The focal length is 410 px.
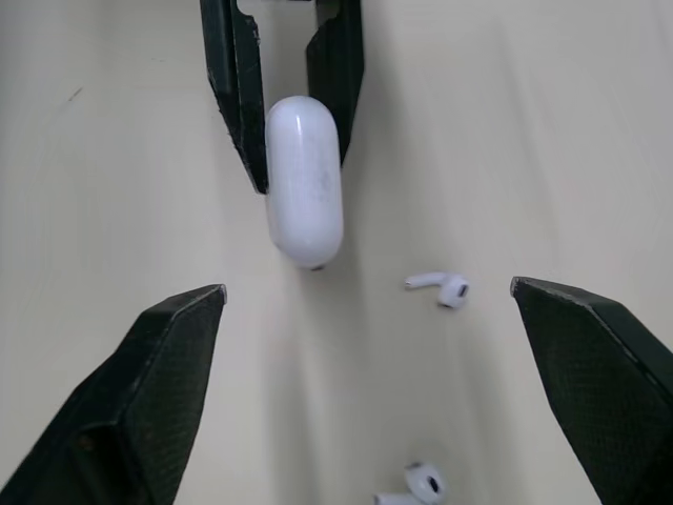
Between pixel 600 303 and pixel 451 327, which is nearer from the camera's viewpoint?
pixel 600 303

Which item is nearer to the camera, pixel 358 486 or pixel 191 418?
pixel 191 418

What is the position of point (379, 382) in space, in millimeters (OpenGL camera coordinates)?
(19, -60, -190)

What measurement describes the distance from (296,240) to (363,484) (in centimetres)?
12.8

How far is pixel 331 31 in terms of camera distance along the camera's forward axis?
0.137 meters

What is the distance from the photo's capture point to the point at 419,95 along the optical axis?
224 millimetres

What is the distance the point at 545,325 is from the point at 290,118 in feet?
0.271

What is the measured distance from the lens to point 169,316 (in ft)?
0.239

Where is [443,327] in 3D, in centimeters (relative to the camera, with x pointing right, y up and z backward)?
(5.0, -3.6, -19.8)

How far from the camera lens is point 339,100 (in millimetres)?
133

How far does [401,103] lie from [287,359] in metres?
0.145

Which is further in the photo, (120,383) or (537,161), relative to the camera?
(537,161)

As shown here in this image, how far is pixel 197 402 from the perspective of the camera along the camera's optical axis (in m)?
0.079

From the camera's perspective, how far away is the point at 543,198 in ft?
0.728

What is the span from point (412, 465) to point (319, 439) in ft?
0.144

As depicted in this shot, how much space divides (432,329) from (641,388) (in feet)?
0.452

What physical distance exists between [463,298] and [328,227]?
0.113 meters

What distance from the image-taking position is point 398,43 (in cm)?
22.7

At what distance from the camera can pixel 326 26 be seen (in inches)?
5.49

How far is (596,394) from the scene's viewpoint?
0.232 feet

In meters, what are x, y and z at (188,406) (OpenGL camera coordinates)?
(-0.027, -0.028, -0.075)
